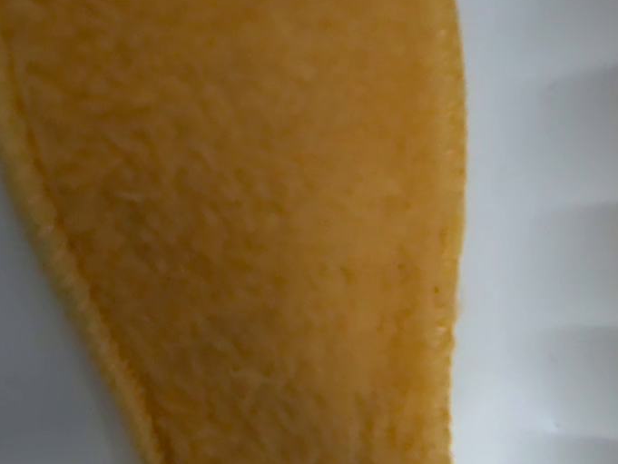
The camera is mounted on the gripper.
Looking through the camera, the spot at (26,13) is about 81 millimeters away.
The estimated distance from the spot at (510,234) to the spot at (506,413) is 33 millimeters.
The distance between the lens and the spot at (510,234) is 123 millimeters.
